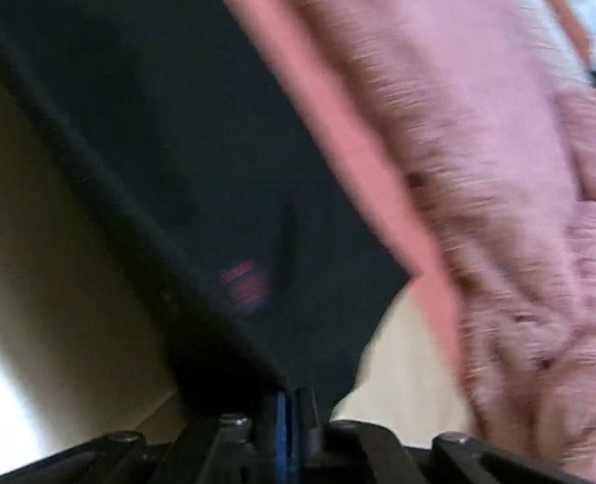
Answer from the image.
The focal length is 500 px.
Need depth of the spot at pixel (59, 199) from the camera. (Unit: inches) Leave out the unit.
9.4
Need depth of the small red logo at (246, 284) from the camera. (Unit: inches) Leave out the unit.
11.5
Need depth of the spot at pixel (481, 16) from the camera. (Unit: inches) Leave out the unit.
43.9
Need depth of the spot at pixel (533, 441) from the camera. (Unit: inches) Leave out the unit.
16.7
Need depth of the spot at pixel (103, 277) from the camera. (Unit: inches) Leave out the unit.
9.5
